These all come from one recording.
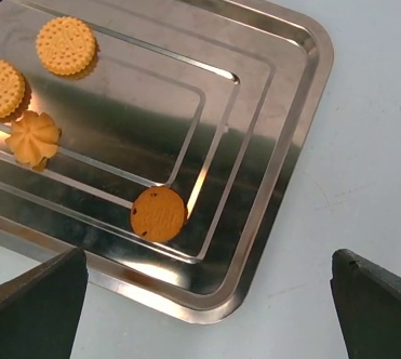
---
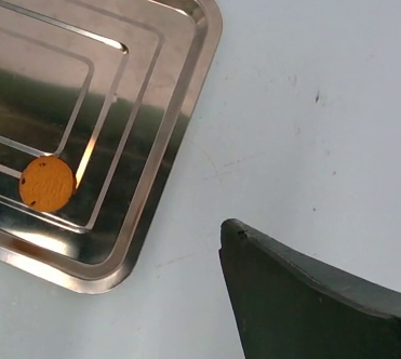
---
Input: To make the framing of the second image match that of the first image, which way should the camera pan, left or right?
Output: left
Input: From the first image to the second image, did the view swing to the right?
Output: yes
